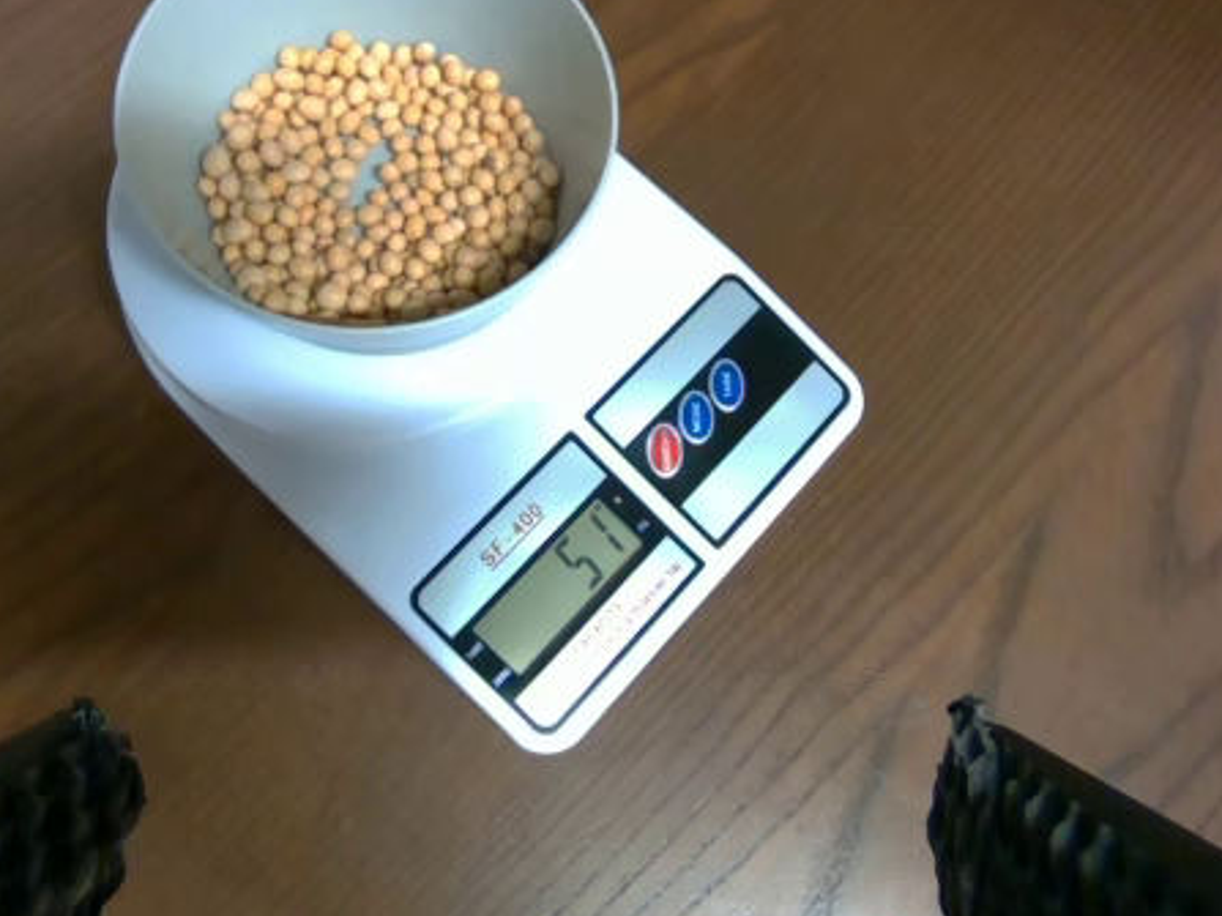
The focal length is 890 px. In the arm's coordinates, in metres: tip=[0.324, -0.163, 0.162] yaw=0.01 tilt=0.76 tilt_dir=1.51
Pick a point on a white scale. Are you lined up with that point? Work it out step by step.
White scale: at (539, 471)
Where the gripper would land if lowered straight down: (499, 745)
Offset right in the picture ≈ 0.010 m
Offset up in the picture ≈ 0.076 m
Picture right, in the arm's axes = (cos(yaw), sin(yaw)) = (cos(0.01), sin(0.01)) = (1.000, 0.010)
Picture up, in the arm's axes = (-sin(yaw), cos(yaw)) = (-0.010, 1.000)
Move = offset right × picture right + offset up × picture up = 0.010 × (1.000, 0.010) + 0.076 × (-0.010, 1.000) = (0.009, 0.076) m
Goal = tip + move = (0.324, -0.163) + (0.009, 0.076) = (0.333, -0.087) m
Length of the move = √(0.009² + 0.076²) = 0.077 m
Lined up (within 0.02 m)? 0.077 ≥ 0.02, so no
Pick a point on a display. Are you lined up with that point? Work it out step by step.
Display: at (575, 570)
Where the gripper would land if lowered straight down: (499, 745)
Offset right in the picture ≈ 0.020 m
Offset up in the picture ≈ 0.048 m
Picture right, in the arm's axes = (cos(yaw), sin(yaw)) = (cos(0.01), sin(0.01)) = (1.000, 0.010)
Picture up, in the arm's axes = (-sin(yaw), cos(yaw)) = (-0.010, 1.000)
Move = offset right × picture right + offset up × picture up = 0.020 × (1.000, 0.010) + 0.048 × (-0.010, 1.000) = (0.020, 0.048) m
Goal = tip + move = (0.324, -0.163) + (0.020, 0.048) = (0.344, -0.115) m
Length of the move = √(0.020² + 0.048²) = 0.052 m
Lined up (within 0.02 m)? 0.052 ≥ 0.02, so no
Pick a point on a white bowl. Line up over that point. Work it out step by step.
White bowl: at (501, 17)
Where the gripper would land if lowered straight down: (499, 745)
Offset right in the picture ≈ -0.006 m
Offset up in the picture ≈ 0.190 m
Picture right, in the arm's axes = (cos(yaw), sin(yaw)) = (cos(0.01), sin(0.01)) = (1.000, 0.010)
Picture up, in the arm's axes = (-sin(yaw), cos(yaw)) = (-0.010, 1.000)
Move = offset right × picture right + offset up × picture up = -0.006 × (1.000, 0.010) + 0.190 × (-0.010, 1.000) = (-0.008, 0.190) m
Goal = tip + move = (0.324, -0.163) + (-0.008, 0.190) = (0.316, 0.027) m
Length of the move = √((-0.008)² + 0.190²) = 0.190 m
Already lined up (within 0.02 m)? 0.190 ≥ 0.02, so no
